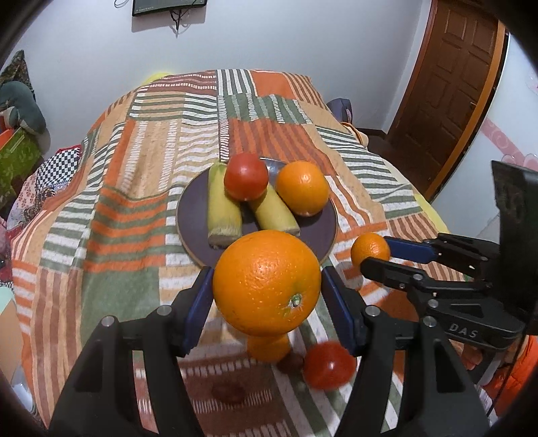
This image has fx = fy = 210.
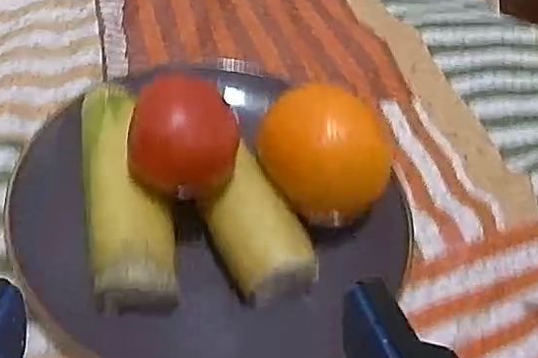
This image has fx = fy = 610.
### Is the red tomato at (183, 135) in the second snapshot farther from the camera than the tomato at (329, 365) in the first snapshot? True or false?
True.

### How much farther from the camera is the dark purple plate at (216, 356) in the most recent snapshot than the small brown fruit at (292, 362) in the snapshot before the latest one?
10.5 cm.

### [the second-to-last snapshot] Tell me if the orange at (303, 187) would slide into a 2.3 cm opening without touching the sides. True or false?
False.

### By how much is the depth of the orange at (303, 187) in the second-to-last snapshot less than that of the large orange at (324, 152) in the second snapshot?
3.9 cm.

